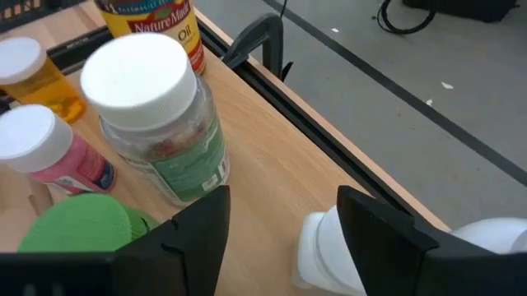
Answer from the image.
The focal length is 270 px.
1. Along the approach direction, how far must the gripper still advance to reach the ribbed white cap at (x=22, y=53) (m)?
Something like 0.121m.
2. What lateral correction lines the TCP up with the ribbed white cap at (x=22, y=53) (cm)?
Probably 19.5cm left.
